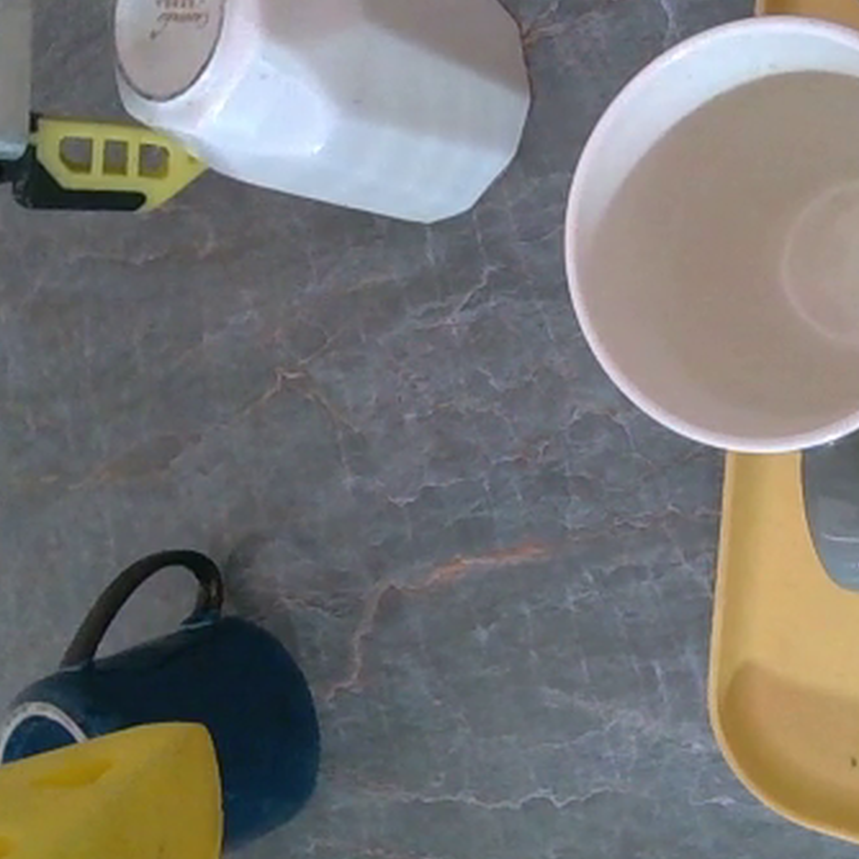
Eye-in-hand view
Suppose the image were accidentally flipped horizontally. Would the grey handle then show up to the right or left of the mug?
left

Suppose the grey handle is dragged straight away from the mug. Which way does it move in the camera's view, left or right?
right

